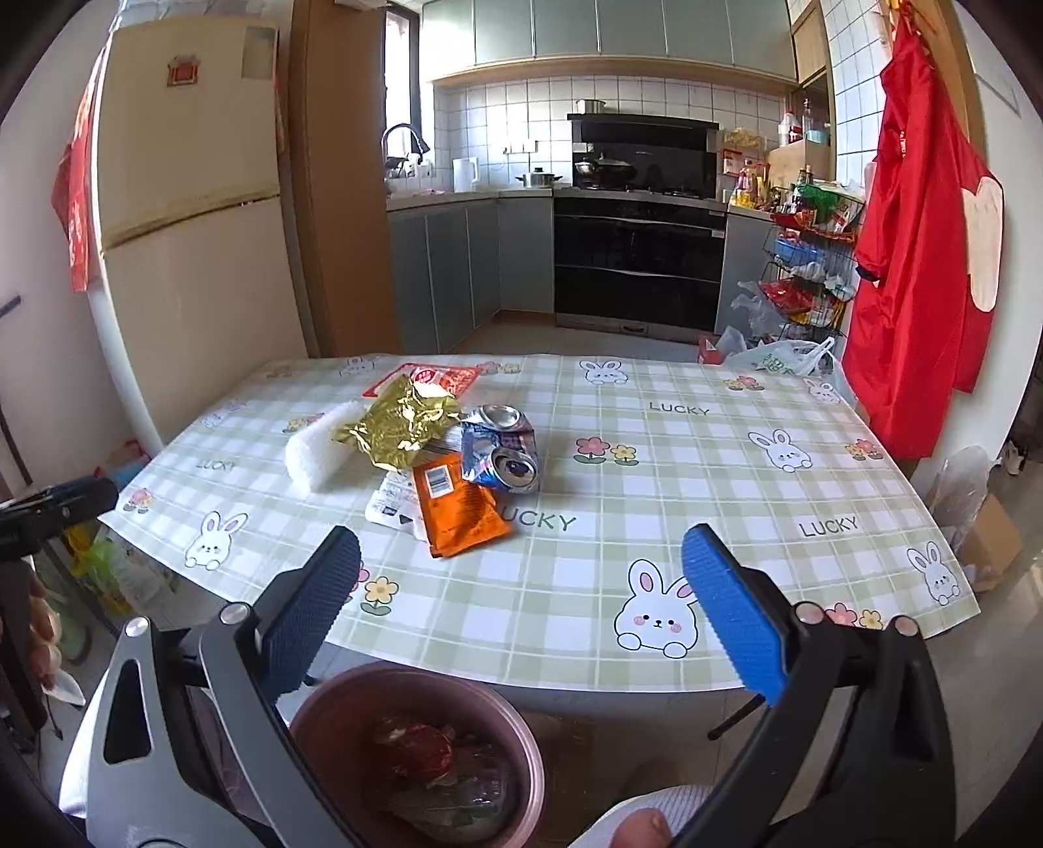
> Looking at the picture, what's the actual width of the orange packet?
7.6 centimeters
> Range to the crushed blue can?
41.2 centimeters
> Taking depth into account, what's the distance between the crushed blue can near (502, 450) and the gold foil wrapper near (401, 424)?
13.2 centimeters
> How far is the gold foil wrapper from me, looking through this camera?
45.6 centimeters
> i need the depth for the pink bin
30.8 centimeters
